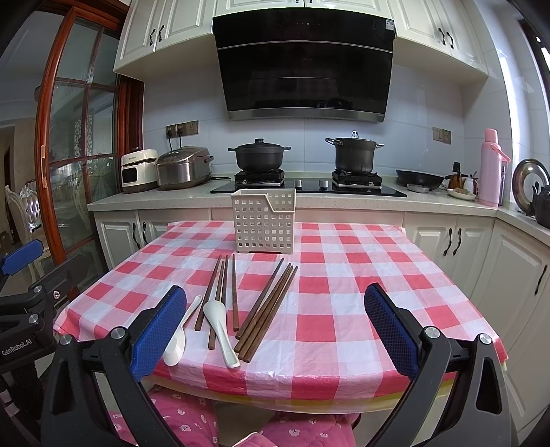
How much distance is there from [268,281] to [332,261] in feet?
0.548

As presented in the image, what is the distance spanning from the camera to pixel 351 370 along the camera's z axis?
20.6 centimetres

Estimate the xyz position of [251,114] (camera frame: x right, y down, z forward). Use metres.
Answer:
(-0.135, -0.621, 1.118)

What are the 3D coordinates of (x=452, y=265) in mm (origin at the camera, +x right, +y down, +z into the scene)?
(842, 193, 755)

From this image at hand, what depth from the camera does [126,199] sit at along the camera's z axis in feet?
2.835

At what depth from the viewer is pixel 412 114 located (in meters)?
1.074

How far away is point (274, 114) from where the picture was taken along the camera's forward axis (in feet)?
3.637

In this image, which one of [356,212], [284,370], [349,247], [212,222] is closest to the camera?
[284,370]

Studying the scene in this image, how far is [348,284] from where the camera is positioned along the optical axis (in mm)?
387

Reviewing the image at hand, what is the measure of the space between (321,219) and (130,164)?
105.5 cm

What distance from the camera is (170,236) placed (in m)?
0.652

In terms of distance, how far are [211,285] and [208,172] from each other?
35.62 inches

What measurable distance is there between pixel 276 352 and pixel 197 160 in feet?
3.341

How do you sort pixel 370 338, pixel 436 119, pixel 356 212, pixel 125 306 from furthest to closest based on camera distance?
1. pixel 436 119
2. pixel 356 212
3. pixel 125 306
4. pixel 370 338

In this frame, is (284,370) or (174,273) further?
(174,273)

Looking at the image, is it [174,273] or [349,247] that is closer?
[174,273]

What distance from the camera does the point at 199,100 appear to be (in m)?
1.200

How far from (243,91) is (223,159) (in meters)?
0.462

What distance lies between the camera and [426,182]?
37.43 inches

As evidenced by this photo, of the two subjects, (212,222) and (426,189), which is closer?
(212,222)

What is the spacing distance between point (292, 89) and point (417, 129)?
850 mm

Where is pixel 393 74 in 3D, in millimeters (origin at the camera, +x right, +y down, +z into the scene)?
(766, -971, 1002)

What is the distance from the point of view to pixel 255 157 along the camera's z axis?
0.929 metres
